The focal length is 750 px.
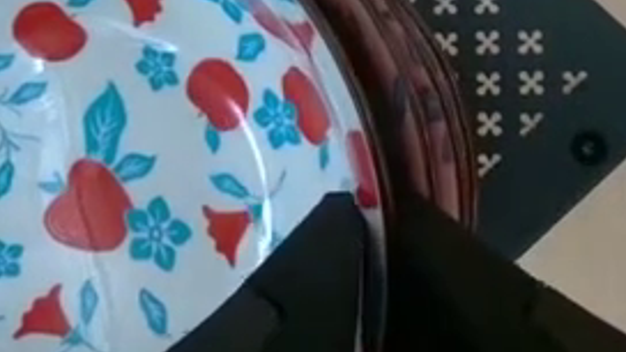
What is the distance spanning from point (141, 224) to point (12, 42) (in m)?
0.046

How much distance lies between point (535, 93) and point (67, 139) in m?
0.121

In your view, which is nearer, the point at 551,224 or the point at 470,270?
the point at 470,270

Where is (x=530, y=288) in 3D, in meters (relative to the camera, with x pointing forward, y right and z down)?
(0.075, 0.021, 0.011)

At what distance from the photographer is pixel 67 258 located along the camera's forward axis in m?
0.159

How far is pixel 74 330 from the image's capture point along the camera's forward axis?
0.159 m

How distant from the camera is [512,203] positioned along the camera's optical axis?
0.677 feet

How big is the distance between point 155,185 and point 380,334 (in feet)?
0.235

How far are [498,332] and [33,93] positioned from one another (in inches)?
4.69

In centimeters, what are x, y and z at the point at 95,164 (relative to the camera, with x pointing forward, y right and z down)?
(15.6, -4.5, -0.3)

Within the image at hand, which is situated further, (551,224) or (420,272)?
(551,224)

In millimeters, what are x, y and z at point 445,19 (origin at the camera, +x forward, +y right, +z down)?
(204, 37, -44)

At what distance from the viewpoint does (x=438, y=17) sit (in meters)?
0.205

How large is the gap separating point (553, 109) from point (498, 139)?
1.7 cm

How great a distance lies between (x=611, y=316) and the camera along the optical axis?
1.140 ft

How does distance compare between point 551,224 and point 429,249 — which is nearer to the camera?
point 429,249

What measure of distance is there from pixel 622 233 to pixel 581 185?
0.522 ft

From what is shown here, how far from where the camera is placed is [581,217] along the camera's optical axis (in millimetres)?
346

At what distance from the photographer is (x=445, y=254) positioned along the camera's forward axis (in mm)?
83

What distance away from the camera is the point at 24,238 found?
0.159m

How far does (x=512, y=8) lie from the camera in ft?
0.655
